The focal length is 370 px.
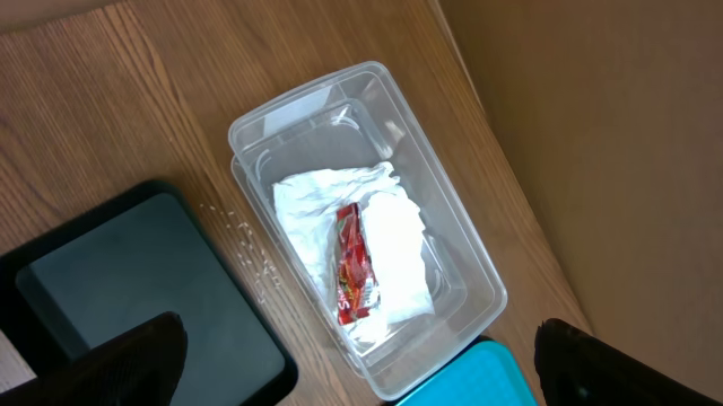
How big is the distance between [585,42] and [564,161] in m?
0.15

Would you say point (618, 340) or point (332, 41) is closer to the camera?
point (332, 41)

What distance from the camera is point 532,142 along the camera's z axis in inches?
20.73

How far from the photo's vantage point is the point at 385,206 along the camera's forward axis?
17.64 inches

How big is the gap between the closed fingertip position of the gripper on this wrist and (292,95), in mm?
311

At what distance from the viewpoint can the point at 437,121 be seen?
532 mm

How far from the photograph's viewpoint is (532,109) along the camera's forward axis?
0.50 m

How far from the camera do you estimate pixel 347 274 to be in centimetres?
41.0

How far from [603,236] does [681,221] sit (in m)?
0.10

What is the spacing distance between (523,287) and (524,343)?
0.273 ft

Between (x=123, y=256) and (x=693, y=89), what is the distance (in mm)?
582

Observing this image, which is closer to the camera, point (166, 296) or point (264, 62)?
point (166, 296)

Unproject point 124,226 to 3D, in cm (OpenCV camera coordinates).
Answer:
(-25.4, 2.3, 38.7)

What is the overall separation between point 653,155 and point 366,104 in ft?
1.06

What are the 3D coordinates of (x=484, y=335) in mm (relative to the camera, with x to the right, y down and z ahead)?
(172, 188, 523)

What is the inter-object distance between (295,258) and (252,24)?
0.975 feet

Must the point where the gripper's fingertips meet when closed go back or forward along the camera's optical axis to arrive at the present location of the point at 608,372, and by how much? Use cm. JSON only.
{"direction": "back", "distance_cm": 2.6}

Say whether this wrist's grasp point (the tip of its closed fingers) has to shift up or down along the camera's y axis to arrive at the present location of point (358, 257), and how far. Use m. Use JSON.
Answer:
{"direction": "down", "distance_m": 0.028}

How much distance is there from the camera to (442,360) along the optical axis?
1.260 ft

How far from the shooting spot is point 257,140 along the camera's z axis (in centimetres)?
42.2

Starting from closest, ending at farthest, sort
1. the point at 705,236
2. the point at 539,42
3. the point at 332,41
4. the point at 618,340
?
the point at 705,236 → the point at 539,42 → the point at 332,41 → the point at 618,340

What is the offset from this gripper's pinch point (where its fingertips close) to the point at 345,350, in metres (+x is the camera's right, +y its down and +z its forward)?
(-0.022, 0.147, 0.358)

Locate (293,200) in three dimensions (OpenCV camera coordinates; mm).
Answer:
(-83, -5, 435)

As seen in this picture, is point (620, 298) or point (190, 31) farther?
point (620, 298)

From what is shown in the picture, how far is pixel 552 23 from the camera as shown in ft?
1.39

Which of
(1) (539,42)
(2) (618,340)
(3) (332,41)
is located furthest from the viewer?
(2) (618,340)

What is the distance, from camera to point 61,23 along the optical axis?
390mm
